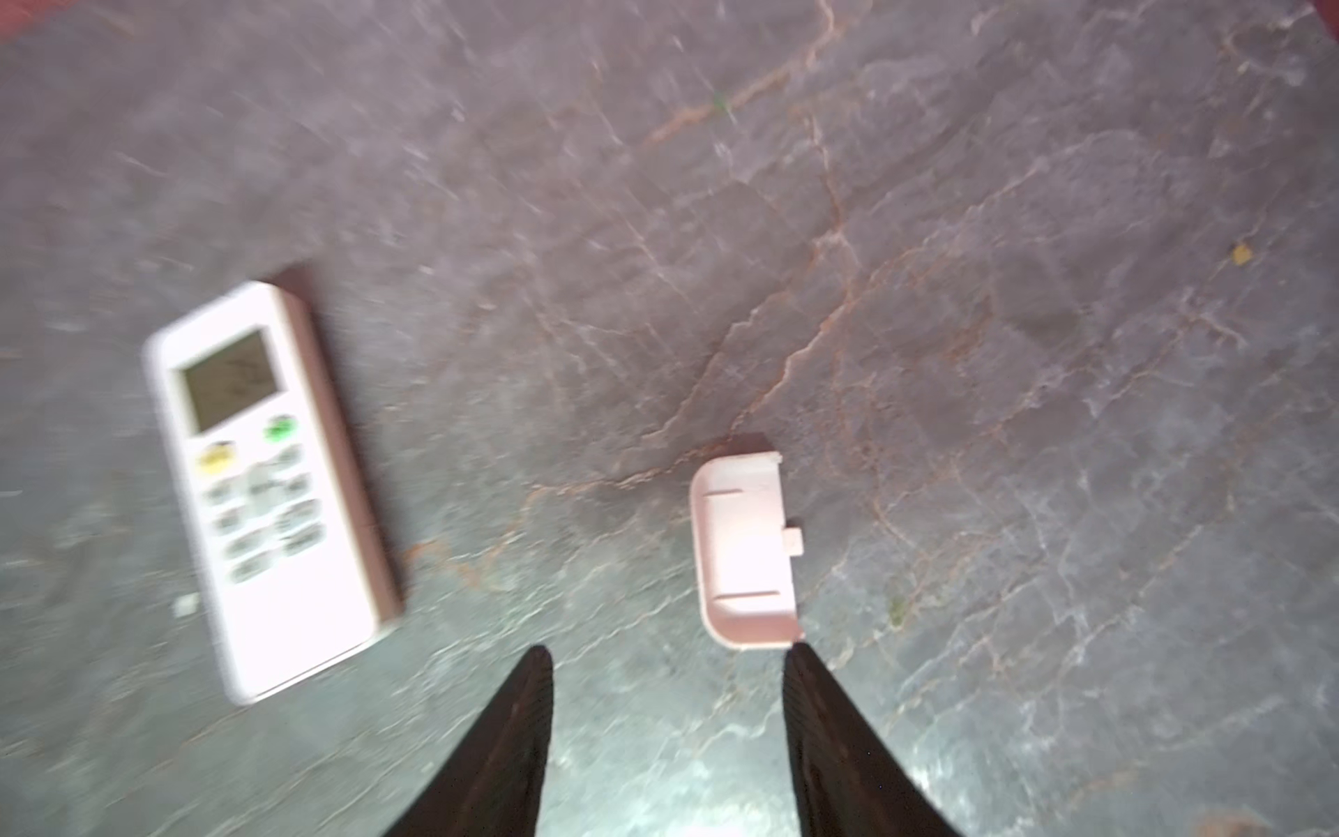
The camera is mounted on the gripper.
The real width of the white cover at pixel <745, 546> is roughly 3.5 cm.
